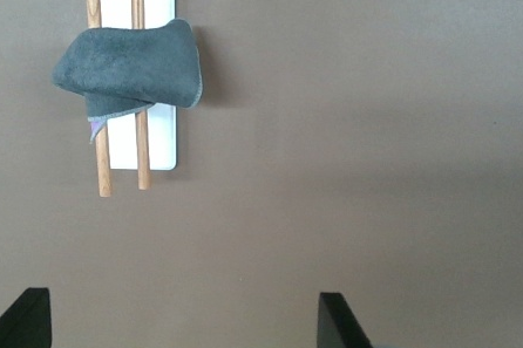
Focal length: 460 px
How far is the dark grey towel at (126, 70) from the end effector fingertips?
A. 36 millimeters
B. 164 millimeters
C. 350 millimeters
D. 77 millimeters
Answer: C
